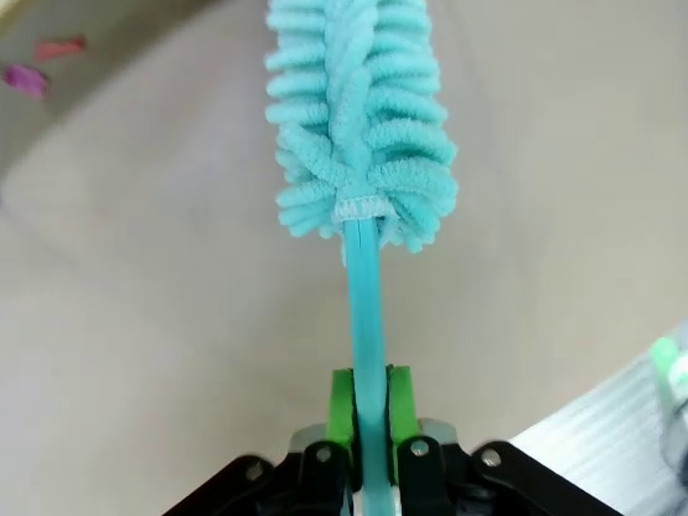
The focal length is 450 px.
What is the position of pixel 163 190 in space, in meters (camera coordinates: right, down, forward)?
(-0.128, -0.048, 0.299)

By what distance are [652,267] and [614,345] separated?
0.076 metres

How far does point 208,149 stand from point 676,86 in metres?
0.391

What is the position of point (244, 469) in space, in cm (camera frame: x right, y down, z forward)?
(-2.4, 5.1, 9.9)

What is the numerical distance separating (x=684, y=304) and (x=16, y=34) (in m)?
0.636

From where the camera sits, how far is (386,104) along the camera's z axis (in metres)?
0.122

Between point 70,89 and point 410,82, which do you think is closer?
point 410,82

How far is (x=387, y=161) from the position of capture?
12.5 centimetres

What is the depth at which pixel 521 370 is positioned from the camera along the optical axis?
33.5 cm

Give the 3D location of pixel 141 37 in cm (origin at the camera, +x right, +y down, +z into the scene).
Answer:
(-14.6, -16.1, 27.8)

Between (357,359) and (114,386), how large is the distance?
28.4cm

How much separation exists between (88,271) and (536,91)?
362 mm

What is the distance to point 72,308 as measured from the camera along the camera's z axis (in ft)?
1.020

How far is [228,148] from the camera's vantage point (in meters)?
0.296

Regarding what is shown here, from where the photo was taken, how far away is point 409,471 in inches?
3.69

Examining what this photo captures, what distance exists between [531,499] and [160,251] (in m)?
0.289

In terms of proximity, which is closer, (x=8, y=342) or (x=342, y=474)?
(x=342, y=474)

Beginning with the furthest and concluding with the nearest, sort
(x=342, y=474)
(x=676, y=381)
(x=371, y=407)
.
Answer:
1. (x=676, y=381)
2. (x=371, y=407)
3. (x=342, y=474)

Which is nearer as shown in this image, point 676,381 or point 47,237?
point 47,237

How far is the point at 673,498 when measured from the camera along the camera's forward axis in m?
0.563

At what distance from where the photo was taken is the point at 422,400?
336 millimetres

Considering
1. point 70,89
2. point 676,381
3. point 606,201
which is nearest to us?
point 70,89

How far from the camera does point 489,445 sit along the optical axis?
9.9cm
